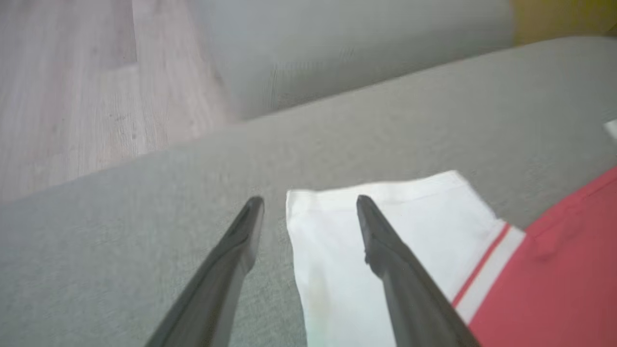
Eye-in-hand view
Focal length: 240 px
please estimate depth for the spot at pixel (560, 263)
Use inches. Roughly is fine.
6
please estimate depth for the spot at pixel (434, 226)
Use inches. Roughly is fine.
7
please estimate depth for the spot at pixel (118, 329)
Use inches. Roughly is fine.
5
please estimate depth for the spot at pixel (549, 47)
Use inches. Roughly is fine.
12
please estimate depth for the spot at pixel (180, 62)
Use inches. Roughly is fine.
32
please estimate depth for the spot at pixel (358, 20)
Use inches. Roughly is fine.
14
